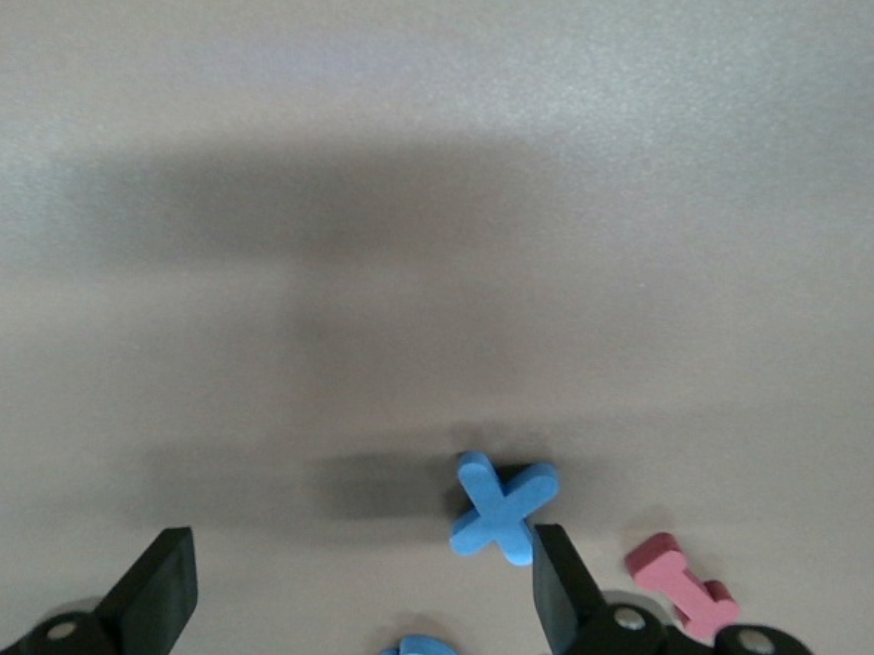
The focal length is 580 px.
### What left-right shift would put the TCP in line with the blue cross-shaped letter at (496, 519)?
3.8cm right

